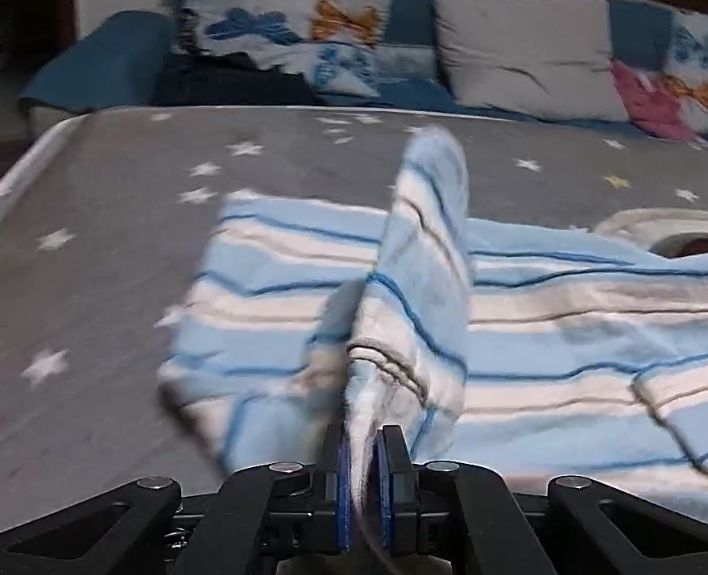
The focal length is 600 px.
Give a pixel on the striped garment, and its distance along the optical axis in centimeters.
(566,330), 31.2 cm
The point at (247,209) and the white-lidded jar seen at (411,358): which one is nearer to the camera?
I can't answer that: there isn't a white-lidded jar in the photo.
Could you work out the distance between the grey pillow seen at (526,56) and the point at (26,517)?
The distance from the grey pillow seen at (526,56) to the point at (26,517) is 183.4 cm.
